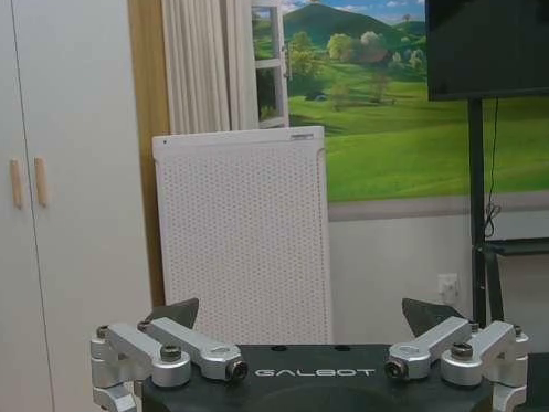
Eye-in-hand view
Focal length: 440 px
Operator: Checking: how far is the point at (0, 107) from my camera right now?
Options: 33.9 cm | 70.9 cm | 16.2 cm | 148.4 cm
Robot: 148.4 cm
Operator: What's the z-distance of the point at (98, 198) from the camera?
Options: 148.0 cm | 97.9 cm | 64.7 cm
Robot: 148.0 cm
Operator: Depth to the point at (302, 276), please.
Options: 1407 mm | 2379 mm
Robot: 1407 mm
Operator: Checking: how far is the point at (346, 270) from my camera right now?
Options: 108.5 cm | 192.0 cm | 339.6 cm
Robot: 192.0 cm
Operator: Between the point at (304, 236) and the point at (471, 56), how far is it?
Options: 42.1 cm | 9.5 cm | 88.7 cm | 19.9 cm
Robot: 88.7 cm
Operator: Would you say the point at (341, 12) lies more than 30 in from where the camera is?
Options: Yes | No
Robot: Yes
